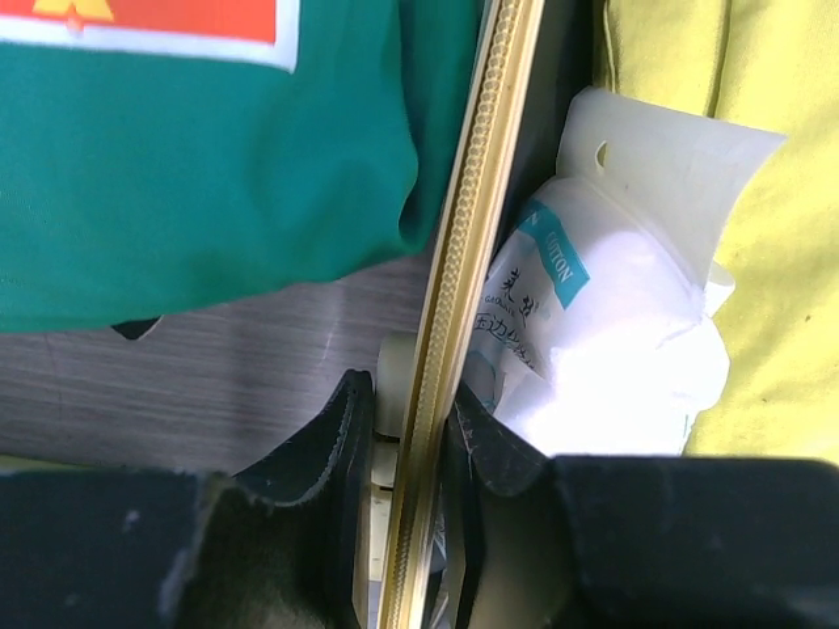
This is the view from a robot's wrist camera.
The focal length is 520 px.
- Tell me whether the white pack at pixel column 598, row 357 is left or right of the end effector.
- right
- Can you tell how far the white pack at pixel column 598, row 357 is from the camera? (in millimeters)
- 116mm
